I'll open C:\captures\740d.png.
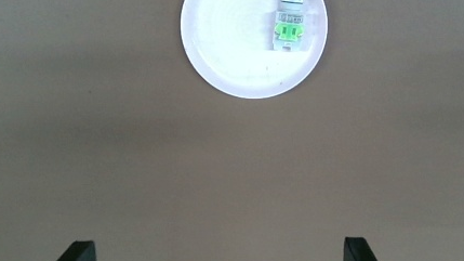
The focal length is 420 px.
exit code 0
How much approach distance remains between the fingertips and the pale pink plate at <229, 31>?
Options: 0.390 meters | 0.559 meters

0.390 meters

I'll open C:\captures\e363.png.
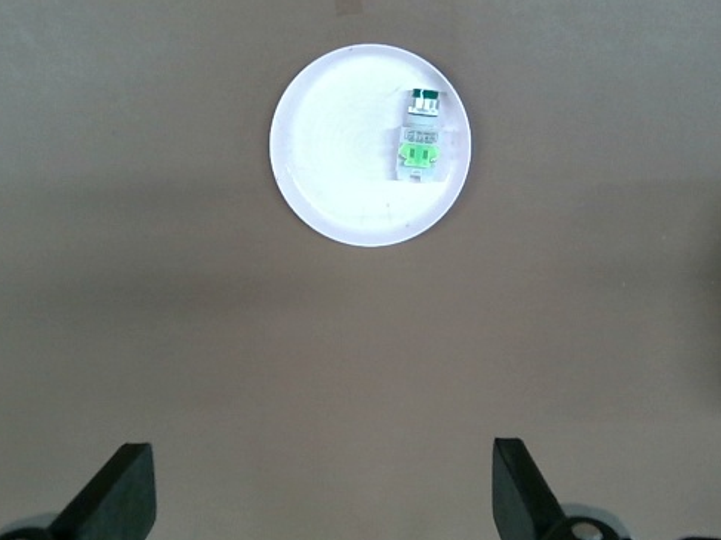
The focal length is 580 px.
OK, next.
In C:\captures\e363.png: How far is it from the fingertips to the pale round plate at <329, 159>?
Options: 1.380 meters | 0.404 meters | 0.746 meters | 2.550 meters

0.404 meters

